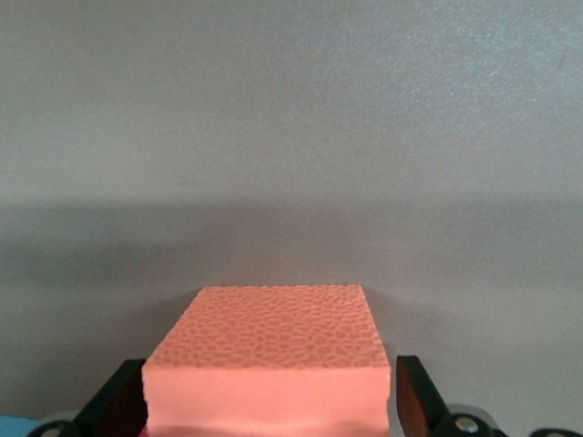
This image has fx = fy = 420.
Behind the point at (321, 372), at a greater camera distance, sits the point at (550, 398), by 5.7 centimeters.
Looking at the orange block @ (268, 383) and the point at (532, 379), the camera sits closer to the orange block @ (268, 383).
The point at (78, 436) has a depth from the camera of 10.4 centimeters.
A string stretched from the point at (78, 436) to the orange block @ (268, 383) would measure 4.9 centimeters.
In this photo, of the point at (275, 367) and the point at (499, 132), the one closer to the camera is the point at (275, 367).
